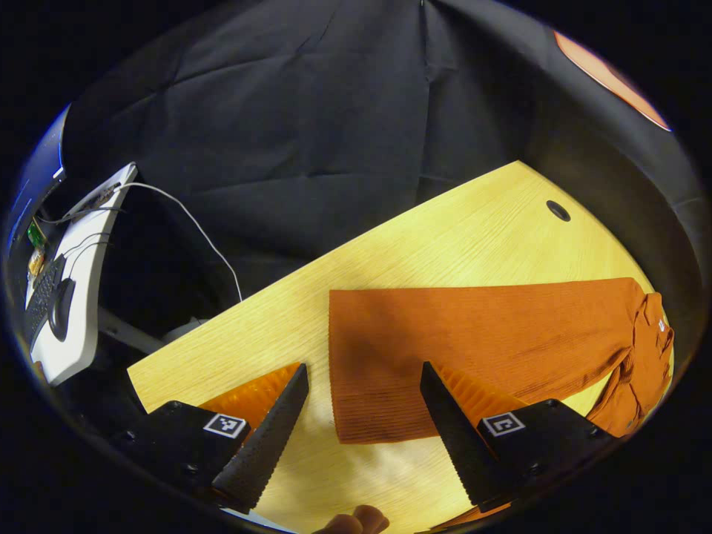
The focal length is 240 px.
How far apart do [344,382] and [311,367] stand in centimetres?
2.6

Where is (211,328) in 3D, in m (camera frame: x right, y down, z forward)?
(-0.117, 0.055, 0.160)

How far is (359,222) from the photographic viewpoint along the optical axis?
0.66 metres

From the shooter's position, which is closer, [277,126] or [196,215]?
[277,126]

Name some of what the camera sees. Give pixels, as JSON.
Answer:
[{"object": "white cable", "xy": [197, 225]}, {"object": "side desk", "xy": [73, 297]}]

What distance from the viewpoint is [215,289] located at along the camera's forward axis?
0.75 metres

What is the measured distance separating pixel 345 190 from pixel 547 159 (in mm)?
490

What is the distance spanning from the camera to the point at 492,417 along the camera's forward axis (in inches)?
2.44

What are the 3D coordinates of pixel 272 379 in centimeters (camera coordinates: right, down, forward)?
(-4.9, 7.3, 11.7)

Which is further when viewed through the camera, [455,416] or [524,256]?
[524,256]

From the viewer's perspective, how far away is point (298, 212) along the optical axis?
58.5 centimetres

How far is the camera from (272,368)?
146 millimetres

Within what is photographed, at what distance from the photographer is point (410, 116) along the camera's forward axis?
404 mm

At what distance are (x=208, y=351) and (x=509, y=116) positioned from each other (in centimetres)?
64.2

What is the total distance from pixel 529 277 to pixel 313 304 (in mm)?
217

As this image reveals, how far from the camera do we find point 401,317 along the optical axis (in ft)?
0.56

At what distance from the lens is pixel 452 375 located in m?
0.12

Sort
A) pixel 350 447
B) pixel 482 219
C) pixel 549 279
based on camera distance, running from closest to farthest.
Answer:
pixel 350 447, pixel 549 279, pixel 482 219
